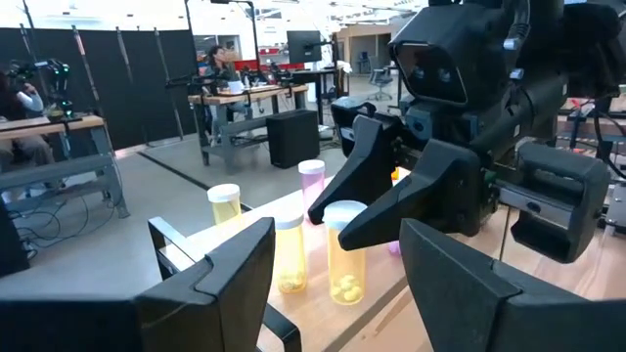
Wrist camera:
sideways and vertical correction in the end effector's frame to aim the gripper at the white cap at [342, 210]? right 0.3 in and down 1.3 in
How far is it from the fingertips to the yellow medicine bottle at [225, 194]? 7.0 in
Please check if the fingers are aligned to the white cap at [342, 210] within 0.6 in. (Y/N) N
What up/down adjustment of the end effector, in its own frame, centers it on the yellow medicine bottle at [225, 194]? down 1.9 in
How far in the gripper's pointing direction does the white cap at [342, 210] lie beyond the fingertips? 3.4 in
